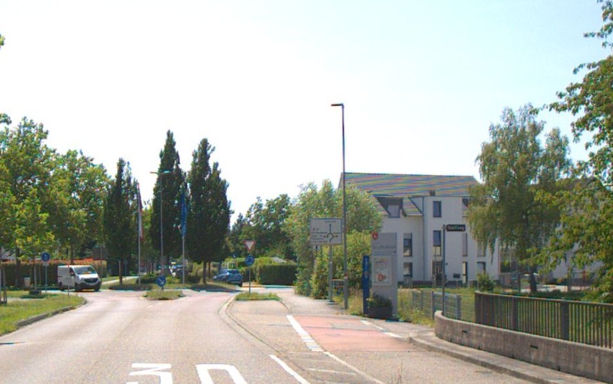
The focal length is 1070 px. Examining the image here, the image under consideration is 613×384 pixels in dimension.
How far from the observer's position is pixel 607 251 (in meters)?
20.8

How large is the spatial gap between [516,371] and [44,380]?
6895 millimetres

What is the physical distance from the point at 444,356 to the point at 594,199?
6.14 m

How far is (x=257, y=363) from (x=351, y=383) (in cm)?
308

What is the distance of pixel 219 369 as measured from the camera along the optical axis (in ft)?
52.6

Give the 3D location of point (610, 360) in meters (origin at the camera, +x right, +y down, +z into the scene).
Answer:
(3.88, 2.07, 14.15)

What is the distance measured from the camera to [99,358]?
1770 centimetres

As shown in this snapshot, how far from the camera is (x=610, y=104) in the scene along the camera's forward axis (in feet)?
67.5

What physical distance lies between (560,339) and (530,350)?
170 centimetres

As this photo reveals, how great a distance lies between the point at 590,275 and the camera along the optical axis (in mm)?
21756

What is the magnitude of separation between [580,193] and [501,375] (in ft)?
26.8

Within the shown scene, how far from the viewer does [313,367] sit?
16702 mm

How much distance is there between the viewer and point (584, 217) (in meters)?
21.3

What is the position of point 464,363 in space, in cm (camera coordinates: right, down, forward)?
(260, 271, 1800)

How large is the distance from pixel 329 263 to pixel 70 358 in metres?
39.8

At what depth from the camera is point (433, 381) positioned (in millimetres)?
15023

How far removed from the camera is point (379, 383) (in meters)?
14.6

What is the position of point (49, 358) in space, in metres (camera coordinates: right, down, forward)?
(-4.41, 2.72, 18.08)
